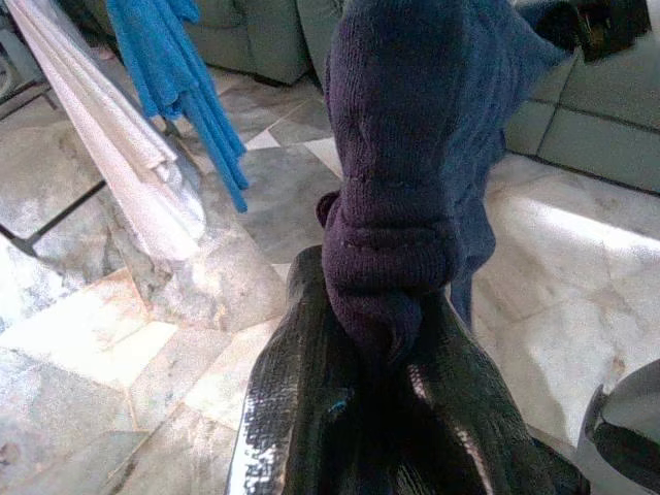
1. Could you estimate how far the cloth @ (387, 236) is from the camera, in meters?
About 0.062 m
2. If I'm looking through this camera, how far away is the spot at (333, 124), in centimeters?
About 6.6 cm
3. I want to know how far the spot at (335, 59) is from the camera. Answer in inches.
About 2.5 in
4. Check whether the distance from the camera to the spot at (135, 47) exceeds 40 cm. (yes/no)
Yes
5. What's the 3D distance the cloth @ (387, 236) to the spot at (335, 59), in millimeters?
About 28 mm
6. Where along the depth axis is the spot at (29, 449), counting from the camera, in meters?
About 0.848 m
